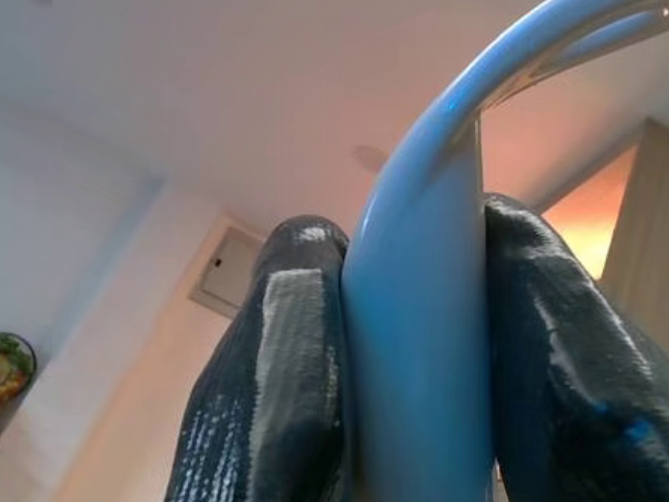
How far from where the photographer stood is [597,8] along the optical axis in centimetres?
6.7

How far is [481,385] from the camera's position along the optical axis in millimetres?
78

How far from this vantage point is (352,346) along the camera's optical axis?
7.4cm

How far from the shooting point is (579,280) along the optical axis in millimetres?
71

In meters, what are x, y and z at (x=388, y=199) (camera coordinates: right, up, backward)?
(0.007, 0.007, -0.076)

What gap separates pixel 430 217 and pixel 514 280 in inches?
0.49

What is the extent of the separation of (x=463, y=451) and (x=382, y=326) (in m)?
0.019

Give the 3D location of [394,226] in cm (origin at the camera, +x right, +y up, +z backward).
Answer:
(0.7, 0.3, -7.3)

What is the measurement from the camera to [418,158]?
0.076 metres

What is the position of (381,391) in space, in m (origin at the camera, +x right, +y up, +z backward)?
(0.006, -0.017, -0.076)

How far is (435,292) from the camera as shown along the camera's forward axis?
2.86 inches

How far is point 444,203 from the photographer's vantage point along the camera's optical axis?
0.075 metres

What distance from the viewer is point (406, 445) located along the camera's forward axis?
7.7 cm

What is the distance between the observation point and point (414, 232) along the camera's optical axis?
7.3 cm
